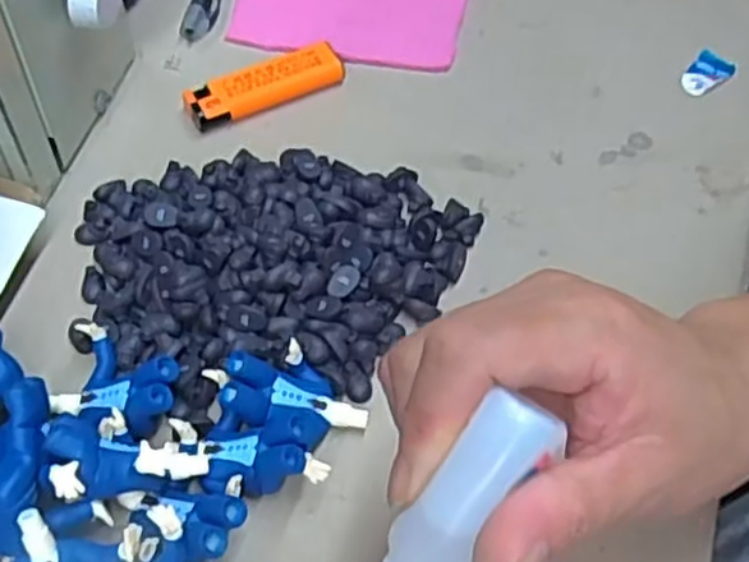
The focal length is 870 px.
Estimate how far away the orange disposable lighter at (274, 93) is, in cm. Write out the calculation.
Edges: (187, 114), (340, 57)
True span ≈ 8.2 cm
Apparent span = √((340 − 187)² + (114 − 57)²) = 163 px
Depth = focal length × true span / apparent span = 870 × 8.2 / 163 = 43.8 cm
